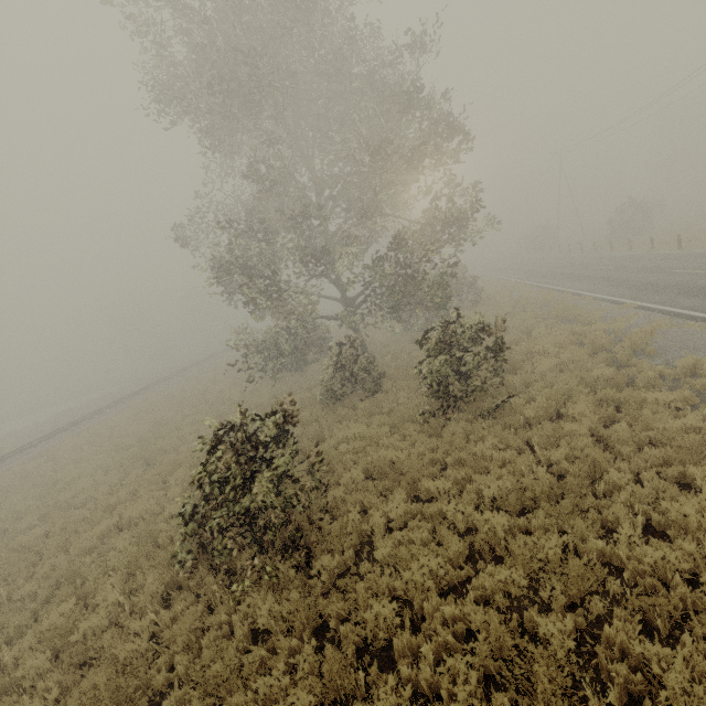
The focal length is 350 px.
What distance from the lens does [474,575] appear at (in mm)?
5762

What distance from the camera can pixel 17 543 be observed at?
11023 millimetres

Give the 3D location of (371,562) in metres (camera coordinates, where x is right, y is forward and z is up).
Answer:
(0.35, 6.69, -3.96)

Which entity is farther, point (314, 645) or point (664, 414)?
point (664, 414)

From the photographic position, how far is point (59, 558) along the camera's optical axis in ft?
30.2

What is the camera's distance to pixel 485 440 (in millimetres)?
8875

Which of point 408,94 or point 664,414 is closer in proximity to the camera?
point 664,414

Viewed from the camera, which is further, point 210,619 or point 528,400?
point 528,400

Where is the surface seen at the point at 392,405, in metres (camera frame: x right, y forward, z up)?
(1.43, 12.93, -1.92)

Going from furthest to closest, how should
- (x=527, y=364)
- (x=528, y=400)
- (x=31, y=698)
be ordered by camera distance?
(x=527, y=364) > (x=528, y=400) > (x=31, y=698)

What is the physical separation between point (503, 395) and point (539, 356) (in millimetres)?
2939

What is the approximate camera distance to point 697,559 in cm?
454

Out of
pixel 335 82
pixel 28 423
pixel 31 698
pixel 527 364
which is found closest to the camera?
pixel 31 698

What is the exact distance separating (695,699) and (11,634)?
11.3 m

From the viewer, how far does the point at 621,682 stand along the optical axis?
3.77 metres

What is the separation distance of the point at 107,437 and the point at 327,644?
2323 cm

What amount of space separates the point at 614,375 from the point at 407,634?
26.9ft

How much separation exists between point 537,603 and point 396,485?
3.83m

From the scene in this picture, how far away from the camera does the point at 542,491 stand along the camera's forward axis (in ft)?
22.1

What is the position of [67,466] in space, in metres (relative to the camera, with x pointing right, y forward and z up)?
(-14.91, 18.45, -5.91)
